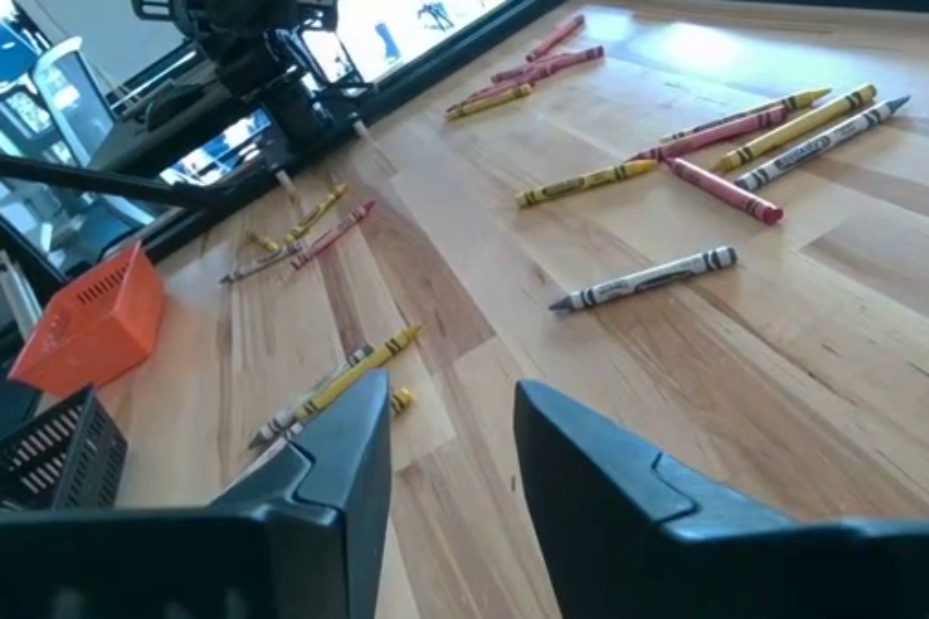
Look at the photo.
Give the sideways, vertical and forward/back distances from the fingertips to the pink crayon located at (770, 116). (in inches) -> Right: 7.8 inches, then up: 1.4 inches, then forward: 10.3 inches
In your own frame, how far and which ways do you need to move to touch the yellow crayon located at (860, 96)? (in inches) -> Right: 9.0 inches, then up: 1.8 inches, then forward: 9.4 inches
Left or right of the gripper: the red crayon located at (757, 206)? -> Right
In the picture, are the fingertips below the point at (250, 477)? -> No
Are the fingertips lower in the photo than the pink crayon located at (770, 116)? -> Yes
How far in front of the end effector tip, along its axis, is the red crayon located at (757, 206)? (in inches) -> About 7.7 inches
